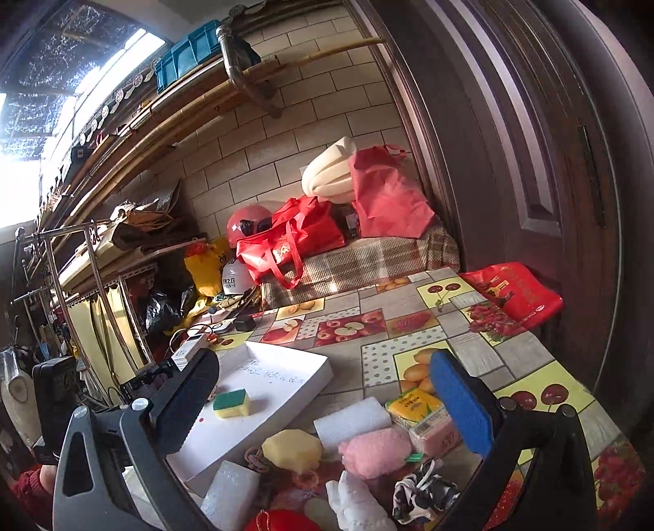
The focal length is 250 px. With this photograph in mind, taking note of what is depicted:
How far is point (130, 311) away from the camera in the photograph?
1004 mm

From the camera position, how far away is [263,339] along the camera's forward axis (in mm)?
645

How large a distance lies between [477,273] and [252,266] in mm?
819

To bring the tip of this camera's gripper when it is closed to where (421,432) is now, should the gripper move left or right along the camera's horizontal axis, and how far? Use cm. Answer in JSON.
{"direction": "right", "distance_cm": 9.0}

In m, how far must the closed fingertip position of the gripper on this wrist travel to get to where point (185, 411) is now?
0.078

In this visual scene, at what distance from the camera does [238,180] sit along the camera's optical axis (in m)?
1.205

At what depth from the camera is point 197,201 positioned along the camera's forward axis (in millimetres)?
1270

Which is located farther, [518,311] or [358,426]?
[518,311]

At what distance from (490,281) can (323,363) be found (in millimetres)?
635

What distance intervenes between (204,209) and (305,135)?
0.687 meters

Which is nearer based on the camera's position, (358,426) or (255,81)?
(358,426)

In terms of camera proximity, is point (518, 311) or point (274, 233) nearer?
point (518, 311)

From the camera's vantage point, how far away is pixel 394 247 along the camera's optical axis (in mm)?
809

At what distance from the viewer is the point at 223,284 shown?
110.7cm

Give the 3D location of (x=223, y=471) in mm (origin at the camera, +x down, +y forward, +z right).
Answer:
(220, 207, -114)

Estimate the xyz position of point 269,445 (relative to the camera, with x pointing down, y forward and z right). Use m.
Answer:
(0.192, 0.238, -0.062)

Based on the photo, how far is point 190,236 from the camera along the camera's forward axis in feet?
3.881

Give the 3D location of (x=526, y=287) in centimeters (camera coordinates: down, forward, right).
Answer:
(3.1, 56.3, 59.2)

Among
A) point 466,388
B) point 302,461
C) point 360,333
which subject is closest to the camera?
point 466,388

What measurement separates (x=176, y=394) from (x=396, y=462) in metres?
0.215

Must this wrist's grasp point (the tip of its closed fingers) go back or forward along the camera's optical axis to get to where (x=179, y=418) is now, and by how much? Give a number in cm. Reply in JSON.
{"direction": "back", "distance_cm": 6.0}

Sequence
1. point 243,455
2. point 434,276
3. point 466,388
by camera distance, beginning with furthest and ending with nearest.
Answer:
point 434,276 → point 243,455 → point 466,388

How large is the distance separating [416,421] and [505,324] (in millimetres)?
257

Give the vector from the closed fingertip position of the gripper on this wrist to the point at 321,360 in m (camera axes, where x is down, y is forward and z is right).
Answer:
(0.101, 0.276, -0.005)

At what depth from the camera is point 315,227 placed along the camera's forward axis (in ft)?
2.870

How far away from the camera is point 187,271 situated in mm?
1228

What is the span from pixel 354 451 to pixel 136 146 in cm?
132.2
